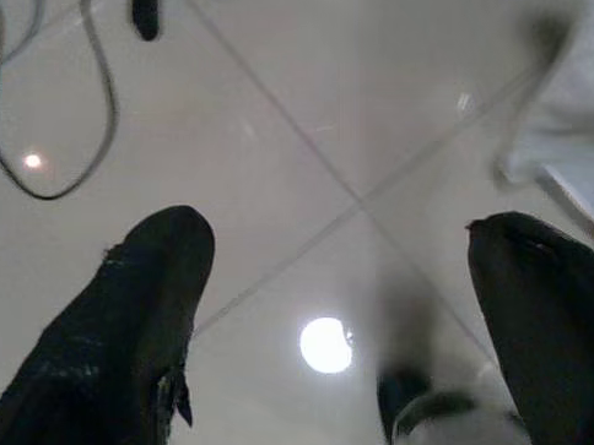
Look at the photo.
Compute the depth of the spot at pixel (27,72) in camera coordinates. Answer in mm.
797
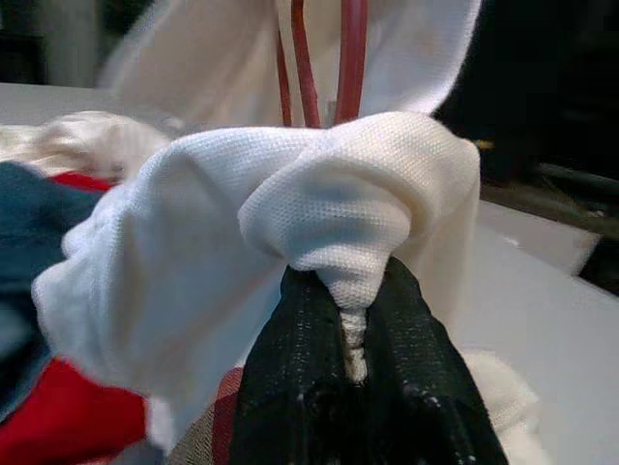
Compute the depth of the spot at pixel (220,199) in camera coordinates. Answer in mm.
93
